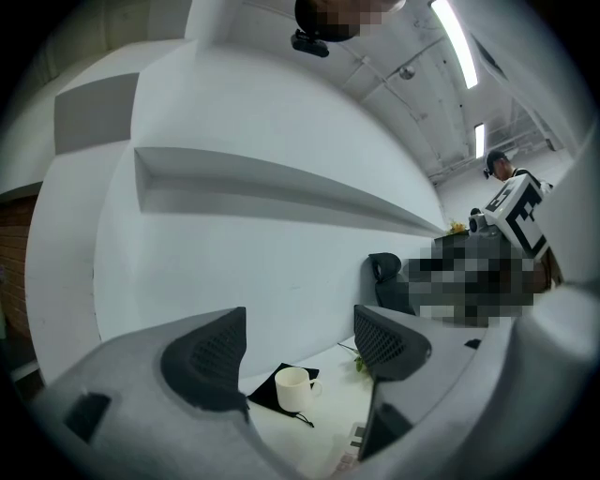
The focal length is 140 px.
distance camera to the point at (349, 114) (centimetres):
89.8
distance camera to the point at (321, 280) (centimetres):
63.4
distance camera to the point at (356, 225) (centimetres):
84.2
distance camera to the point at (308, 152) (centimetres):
53.7
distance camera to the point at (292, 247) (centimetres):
59.9
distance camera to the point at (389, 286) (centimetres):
71.4
